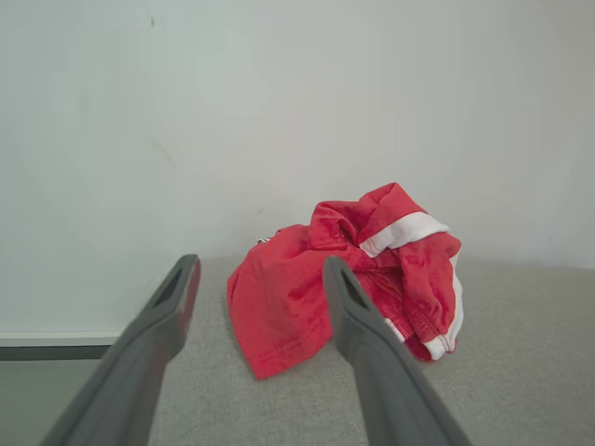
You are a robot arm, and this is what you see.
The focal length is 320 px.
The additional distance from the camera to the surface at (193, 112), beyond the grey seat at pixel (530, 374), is 14.3 cm.
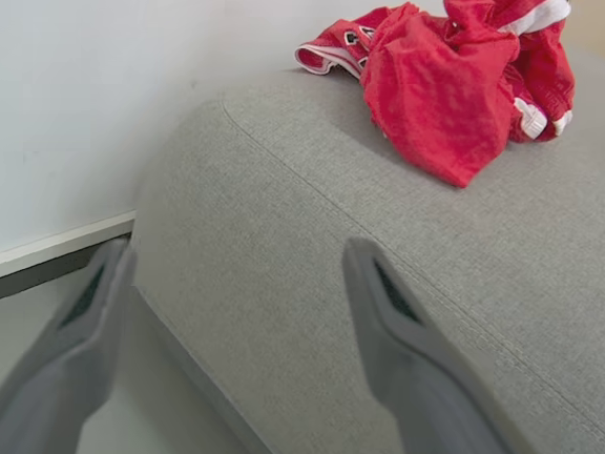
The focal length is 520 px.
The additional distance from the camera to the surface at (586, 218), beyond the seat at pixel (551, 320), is 8.6 cm.
